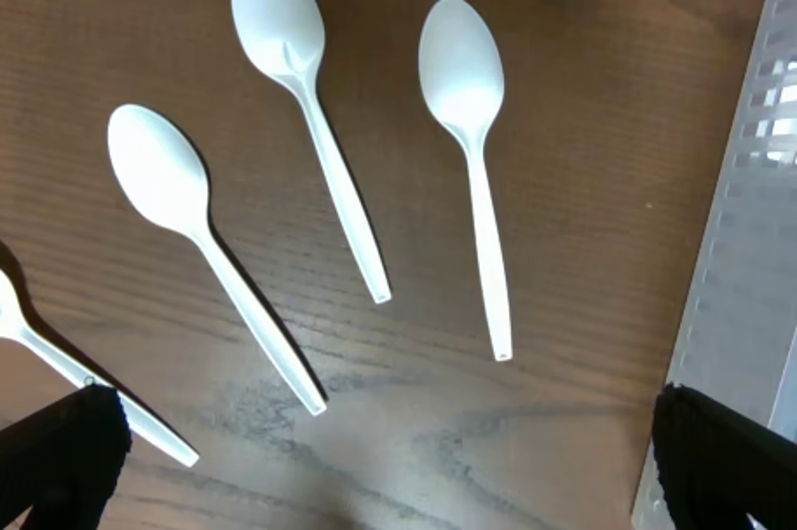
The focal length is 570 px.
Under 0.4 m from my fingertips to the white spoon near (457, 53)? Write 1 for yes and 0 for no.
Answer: 1
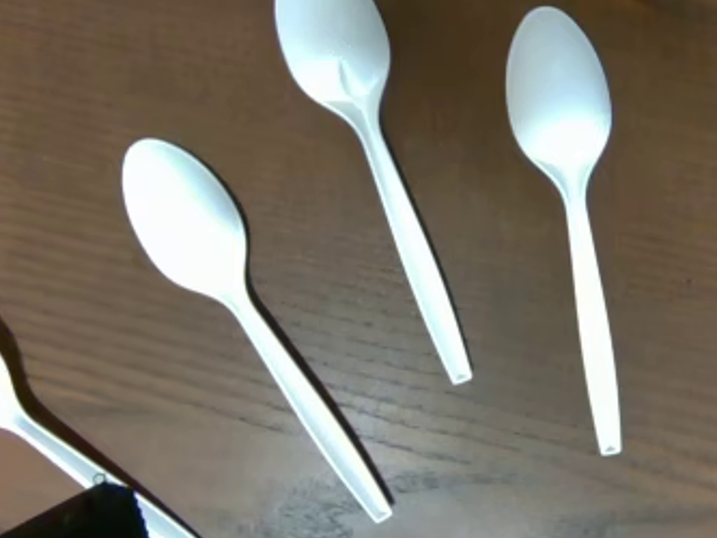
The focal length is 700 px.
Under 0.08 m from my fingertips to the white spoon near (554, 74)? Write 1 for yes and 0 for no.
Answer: 0
